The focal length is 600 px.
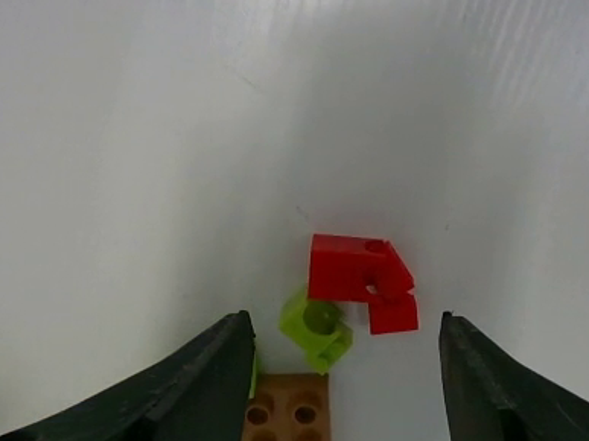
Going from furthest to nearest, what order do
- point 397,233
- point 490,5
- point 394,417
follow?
1. point 394,417
2. point 397,233
3. point 490,5

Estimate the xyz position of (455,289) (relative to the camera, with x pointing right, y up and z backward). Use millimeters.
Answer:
(54, -23, -193)

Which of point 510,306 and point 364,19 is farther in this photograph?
point 510,306

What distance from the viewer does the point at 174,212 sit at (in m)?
0.194

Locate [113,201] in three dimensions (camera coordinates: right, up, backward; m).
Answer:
(-0.056, 0.006, -0.195)

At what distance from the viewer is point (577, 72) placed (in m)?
0.170

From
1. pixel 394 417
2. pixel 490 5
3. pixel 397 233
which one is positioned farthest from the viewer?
pixel 394 417

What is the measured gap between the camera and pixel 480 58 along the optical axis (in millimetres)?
172

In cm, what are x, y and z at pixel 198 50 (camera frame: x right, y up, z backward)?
(-2.7, 4.9, -17.9)

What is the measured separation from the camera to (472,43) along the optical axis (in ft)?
0.560

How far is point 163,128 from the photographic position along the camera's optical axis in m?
0.187

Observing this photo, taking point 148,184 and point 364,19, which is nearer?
point 364,19

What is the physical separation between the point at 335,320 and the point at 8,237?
108 millimetres

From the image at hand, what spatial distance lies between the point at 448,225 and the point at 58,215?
0.123m

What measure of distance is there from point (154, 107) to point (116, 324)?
0.245ft

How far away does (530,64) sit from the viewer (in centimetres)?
17.1

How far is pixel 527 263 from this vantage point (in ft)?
0.618

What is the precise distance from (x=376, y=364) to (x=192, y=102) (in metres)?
0.105

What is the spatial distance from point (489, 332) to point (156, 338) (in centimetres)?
11.4

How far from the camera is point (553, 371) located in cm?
19.9

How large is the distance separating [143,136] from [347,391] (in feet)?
0.357

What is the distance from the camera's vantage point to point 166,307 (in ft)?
0.670

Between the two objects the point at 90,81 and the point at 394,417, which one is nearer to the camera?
the point at 90,81
